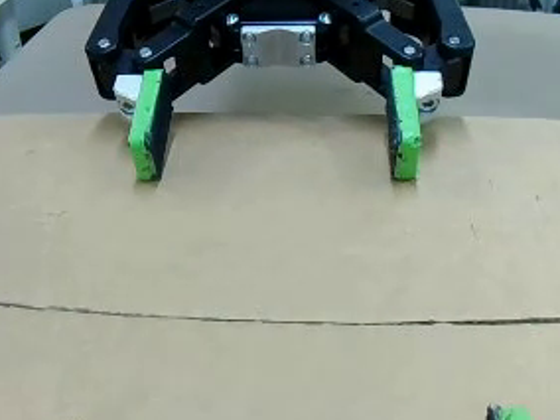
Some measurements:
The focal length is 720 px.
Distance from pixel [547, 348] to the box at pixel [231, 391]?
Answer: They're about 86 mm apart.
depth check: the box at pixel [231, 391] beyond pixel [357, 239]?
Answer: No
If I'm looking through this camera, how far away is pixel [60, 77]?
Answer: Approximately 587 mm.
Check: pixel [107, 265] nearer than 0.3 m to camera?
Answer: Yes
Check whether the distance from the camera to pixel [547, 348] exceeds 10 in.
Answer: No
